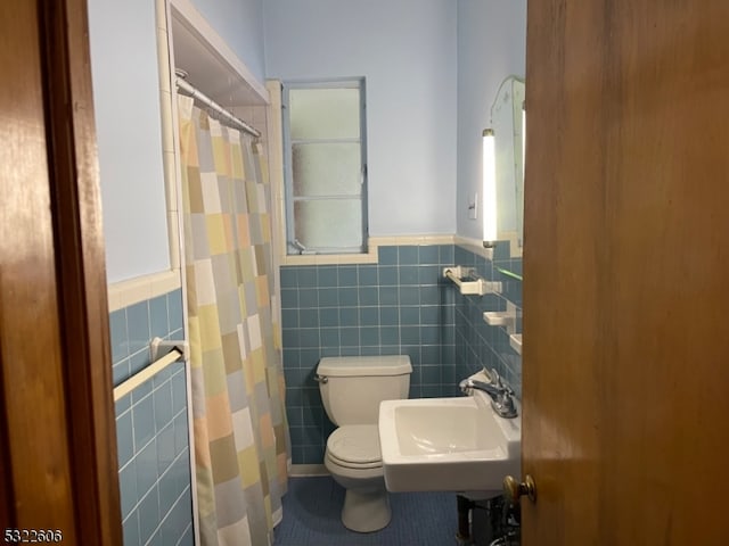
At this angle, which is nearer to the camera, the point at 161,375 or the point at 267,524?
the point at 161,375

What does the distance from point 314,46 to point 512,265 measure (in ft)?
5.73

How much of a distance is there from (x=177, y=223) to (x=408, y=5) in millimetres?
1897

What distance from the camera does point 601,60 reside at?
0.59 m

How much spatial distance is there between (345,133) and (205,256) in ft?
4.73

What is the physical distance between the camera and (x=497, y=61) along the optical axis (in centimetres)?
172

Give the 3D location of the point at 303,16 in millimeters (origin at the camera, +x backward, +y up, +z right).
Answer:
(-2508, 1348, -320)

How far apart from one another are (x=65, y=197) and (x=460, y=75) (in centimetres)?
224

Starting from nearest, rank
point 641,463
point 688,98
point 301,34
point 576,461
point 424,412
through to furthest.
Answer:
1. point 688,98
2. point 641,463
3. point 576,461
4. point 424,412
5. point 301,34

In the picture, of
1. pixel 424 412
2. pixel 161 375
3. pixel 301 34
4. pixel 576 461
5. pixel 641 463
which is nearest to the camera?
pixel 641 463

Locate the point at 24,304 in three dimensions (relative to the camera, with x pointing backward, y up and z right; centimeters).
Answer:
(-50, -3, -36)

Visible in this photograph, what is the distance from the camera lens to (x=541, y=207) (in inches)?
32.2

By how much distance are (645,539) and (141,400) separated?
995 millimetres

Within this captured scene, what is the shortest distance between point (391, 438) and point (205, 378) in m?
0.62

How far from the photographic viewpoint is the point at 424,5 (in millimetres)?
2496

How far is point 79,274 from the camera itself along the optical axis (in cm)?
56

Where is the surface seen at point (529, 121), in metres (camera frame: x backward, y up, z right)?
(-0.90, 0.29, 0.31)

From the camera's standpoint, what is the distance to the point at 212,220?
164 centimetres

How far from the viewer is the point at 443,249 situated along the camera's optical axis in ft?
8.55

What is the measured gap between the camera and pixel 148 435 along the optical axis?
112 centimetres

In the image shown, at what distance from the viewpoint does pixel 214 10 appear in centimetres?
170

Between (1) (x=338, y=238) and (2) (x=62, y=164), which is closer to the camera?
(2) (x=62, y=164)
